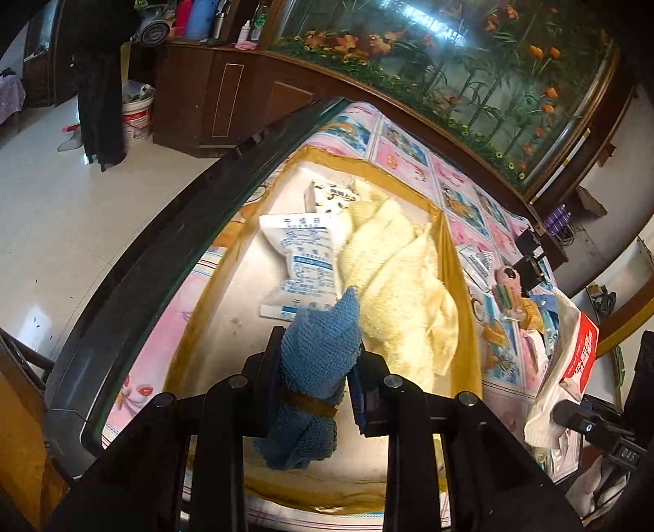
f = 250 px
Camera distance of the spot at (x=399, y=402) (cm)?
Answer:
6.8 cm
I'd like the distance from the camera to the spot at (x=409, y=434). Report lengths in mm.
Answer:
54 mm
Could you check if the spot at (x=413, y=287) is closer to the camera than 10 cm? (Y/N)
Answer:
N
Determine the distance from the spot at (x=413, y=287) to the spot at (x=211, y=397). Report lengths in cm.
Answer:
13.9 cm
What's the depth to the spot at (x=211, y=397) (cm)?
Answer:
6.9 cm
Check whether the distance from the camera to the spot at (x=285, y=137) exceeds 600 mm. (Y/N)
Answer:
N
